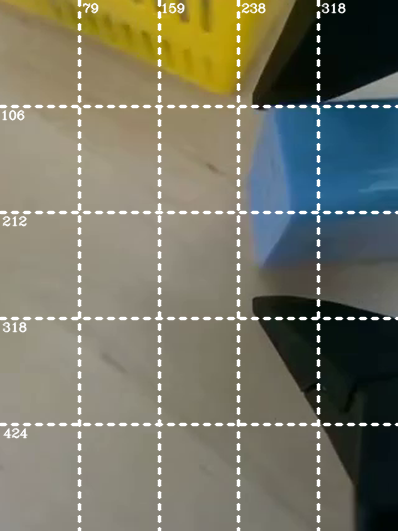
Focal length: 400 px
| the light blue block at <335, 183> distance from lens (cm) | 7.7 |
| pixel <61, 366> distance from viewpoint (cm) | 10.8 |
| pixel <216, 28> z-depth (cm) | 10.2 |
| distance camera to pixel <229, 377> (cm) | 10.8 |
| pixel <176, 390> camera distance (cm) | 10.7 |
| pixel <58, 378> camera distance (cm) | 10.8 |
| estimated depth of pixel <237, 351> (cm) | 11.0 |
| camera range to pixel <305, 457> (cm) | 10.4 |
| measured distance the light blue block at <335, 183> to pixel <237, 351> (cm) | 5.3 |
